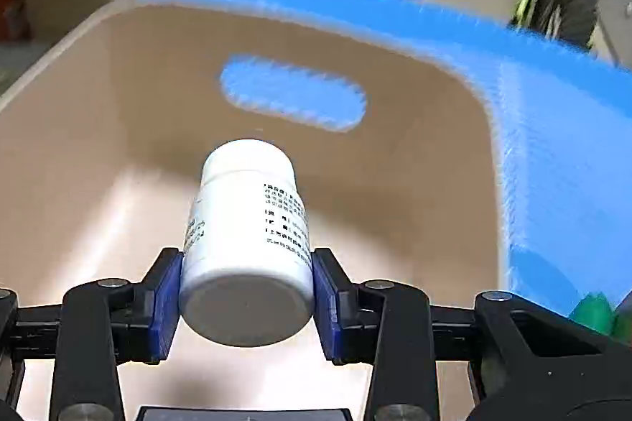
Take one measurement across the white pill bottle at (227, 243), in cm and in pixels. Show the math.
Real size ≈ 2.9 cm
Edge pixels: (184, 243), (307, 243)
Apparent size = 307 - 184 = 123 px
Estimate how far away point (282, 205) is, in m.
0.134
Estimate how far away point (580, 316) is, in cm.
25.9
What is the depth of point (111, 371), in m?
0.067
